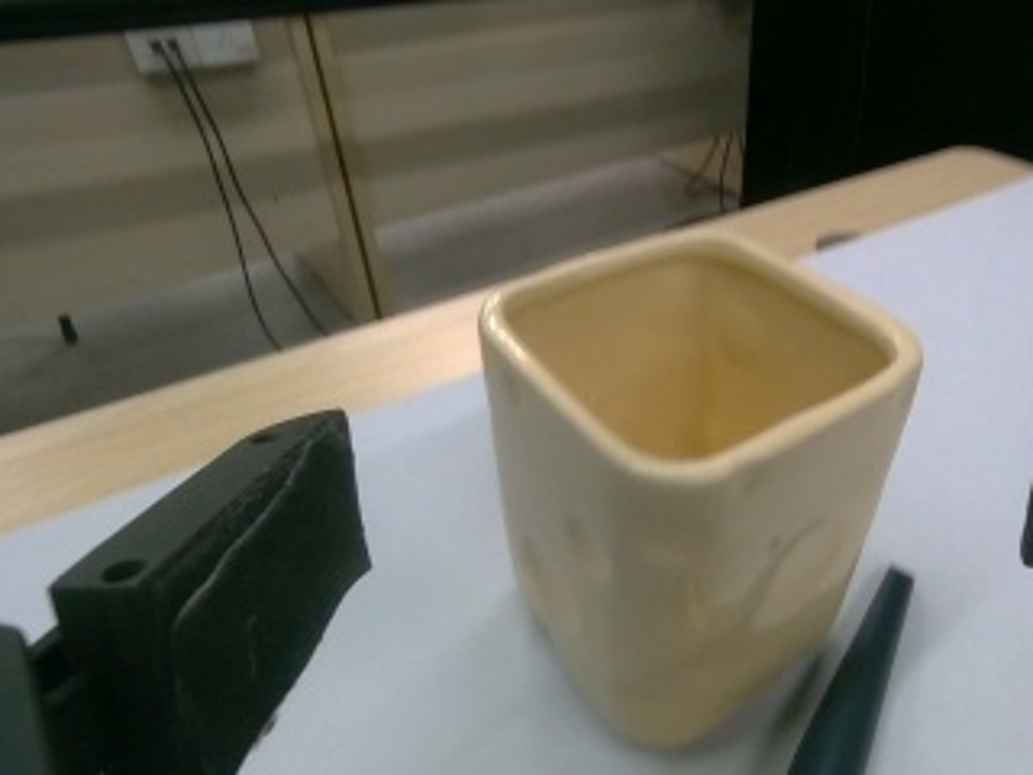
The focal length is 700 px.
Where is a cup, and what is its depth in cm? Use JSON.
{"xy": [695, 485], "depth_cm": 12.4}
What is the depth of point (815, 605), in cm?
18.7
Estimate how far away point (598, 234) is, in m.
1.893
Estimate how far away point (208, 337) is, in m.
1.522
